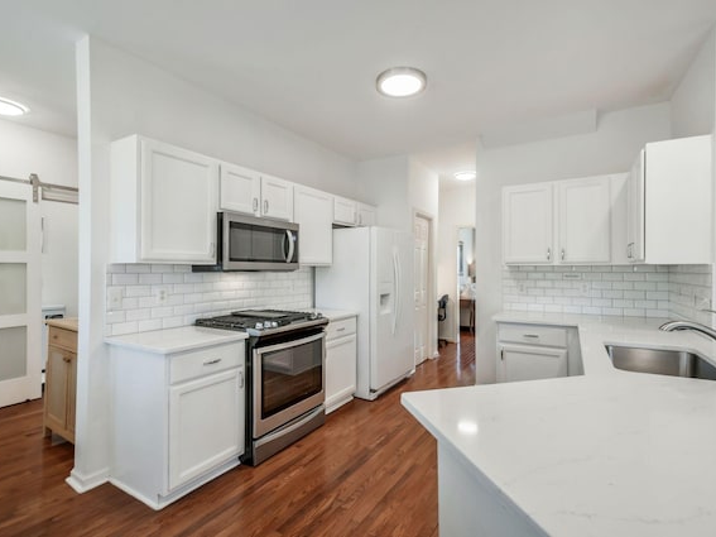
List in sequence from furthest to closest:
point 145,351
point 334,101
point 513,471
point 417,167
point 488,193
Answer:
1. point 417,167
2. point 488,193
3. point 334,101
4. point 145,351
5. point 513,471

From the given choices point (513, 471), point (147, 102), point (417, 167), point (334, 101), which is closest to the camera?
point (513, 471)

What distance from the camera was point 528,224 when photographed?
10.8ft

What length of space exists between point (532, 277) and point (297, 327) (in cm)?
230

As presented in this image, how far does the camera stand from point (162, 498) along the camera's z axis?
209cm

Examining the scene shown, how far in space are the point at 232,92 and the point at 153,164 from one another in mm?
1096

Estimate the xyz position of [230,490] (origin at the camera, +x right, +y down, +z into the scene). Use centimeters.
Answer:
(-74, 130, 223)

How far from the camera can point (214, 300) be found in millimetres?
3040

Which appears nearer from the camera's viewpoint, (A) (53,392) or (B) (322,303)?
(A) (53,392)

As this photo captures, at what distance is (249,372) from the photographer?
2.52m

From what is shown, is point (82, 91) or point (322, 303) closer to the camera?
point (82, 91)

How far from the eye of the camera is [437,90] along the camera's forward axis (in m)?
3.01

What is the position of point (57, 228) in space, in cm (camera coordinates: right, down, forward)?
(-319, -43, 410)

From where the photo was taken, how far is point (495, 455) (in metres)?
0.83

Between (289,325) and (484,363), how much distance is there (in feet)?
7.08

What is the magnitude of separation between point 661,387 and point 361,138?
3488 millimetres

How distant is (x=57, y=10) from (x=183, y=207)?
1.20 metres

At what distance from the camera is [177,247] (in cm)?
245

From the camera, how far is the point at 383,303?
3.96 m

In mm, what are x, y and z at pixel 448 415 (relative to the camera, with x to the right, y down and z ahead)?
(257, 413, 1068)

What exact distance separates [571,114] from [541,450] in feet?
11.4

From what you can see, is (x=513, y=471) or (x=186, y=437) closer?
(x=513, y=471)

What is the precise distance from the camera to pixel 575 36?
2.30 metres
